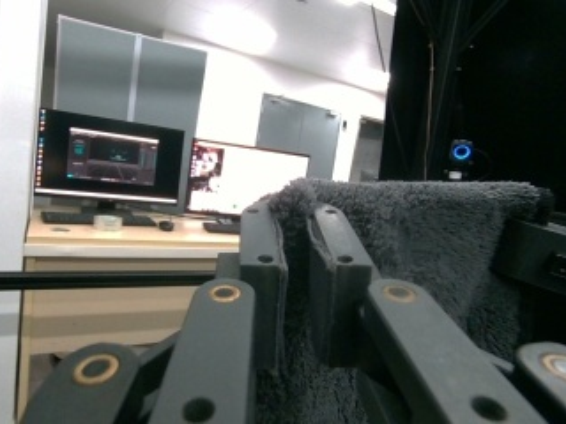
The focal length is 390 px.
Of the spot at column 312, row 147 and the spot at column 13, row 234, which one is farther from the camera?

Between the spot at column 13, row 234 and the spot at column 312, row 147, the greater distance from the camera belongs to the spot at column 312, row 147.

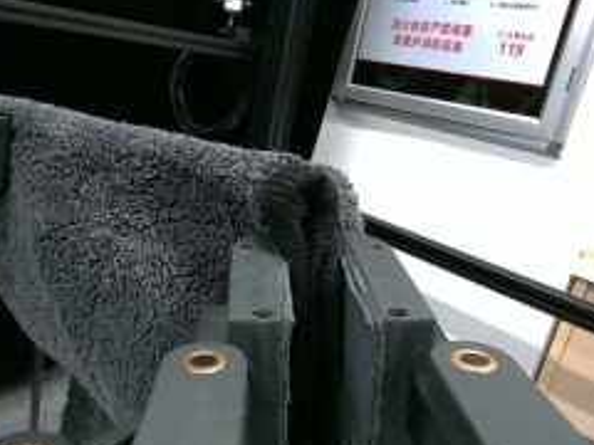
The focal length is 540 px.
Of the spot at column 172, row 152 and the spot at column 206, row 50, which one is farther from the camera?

Between the spot at column 206, row 50 and the spot at column 172, row 152, the greater distance from the camera belongs to the spot at column 206, row 50.

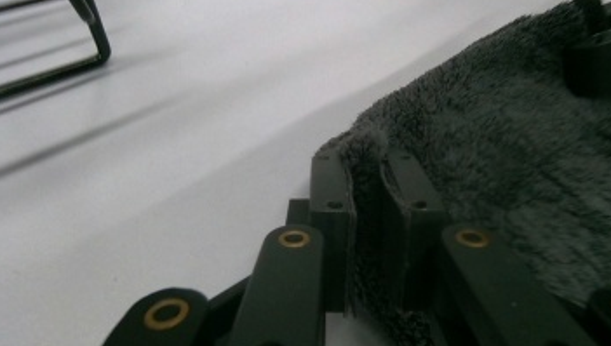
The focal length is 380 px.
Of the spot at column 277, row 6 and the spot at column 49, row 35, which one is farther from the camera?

Between the spot at column 49, row 35 and the spot at column 277, row 6, the greater distance from the camera belongs to the spot at column 277, row 6.

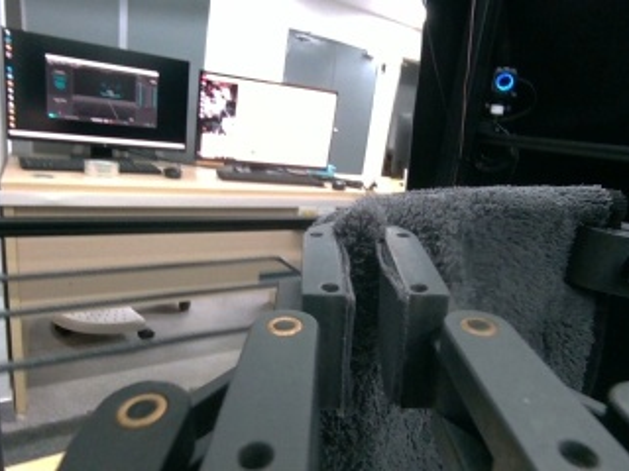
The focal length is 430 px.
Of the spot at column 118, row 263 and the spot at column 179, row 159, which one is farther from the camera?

Between the spot at column 179, row 159 and the spot at column 118, row 263, the greater distance from the camera belongs to the spot at column 179, row 159.

